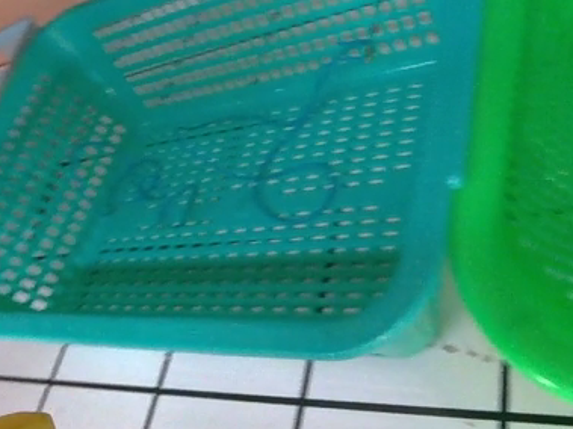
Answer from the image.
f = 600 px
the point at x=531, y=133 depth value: 9.5 in
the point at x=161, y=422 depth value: 13.4 in
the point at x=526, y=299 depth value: 7.3 in
